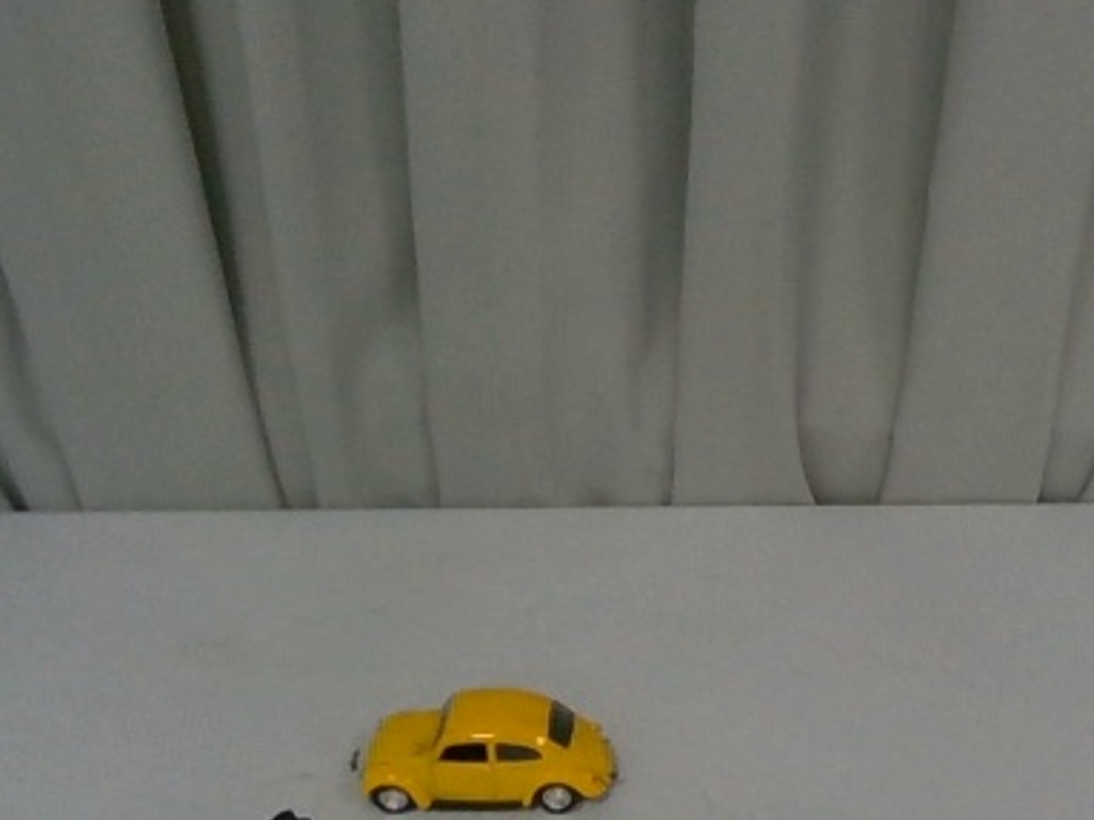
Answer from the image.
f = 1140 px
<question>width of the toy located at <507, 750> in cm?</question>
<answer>4.6 cm</answer>
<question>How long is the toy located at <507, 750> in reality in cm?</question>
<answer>9.6 cm</answer>
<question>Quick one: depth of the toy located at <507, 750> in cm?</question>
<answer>43.7 cm</answer>
